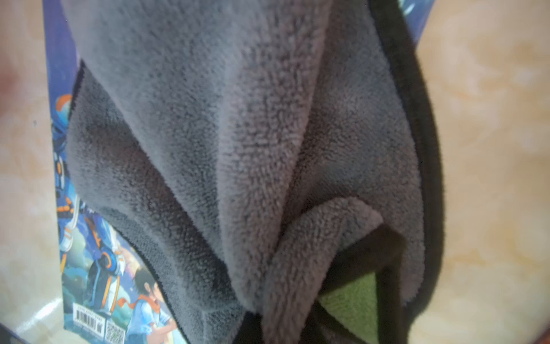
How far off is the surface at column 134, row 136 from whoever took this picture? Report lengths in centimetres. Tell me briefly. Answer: In camera coordinates, the surface at column 134, row 136 has a depth of 8.0 cm.
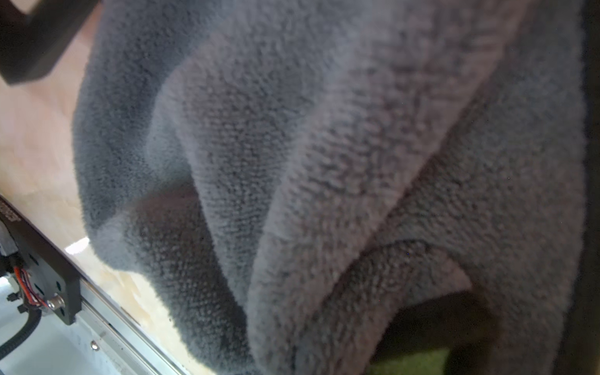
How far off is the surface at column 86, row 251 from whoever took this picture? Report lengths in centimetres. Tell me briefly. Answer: In camera coordinates, the surface at column 86, row 251 has a depth of 19.7 cm.
